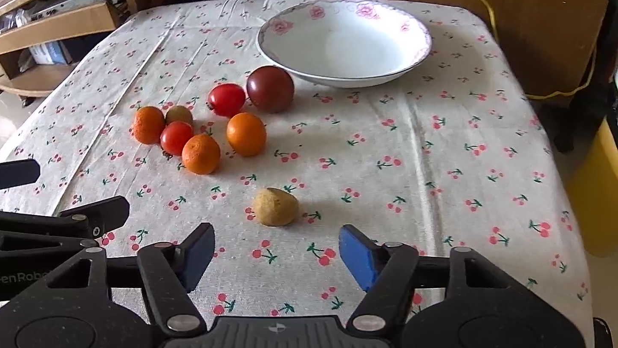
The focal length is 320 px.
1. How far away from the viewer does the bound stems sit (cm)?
I'd need a view that shows the bound stems, and this one doesn't.
2. Locate a brownish kiwi and estimate the distance from the camera (cm).
179,114, 26.4 centimeters
3. Could a parallel gripper set to 6 centimeters close around the tan kiwi at 276,206?
Yes.
4. Locate the dark plum and estimate the distance from the camera (cm).
270,88, 26.5 centimeters
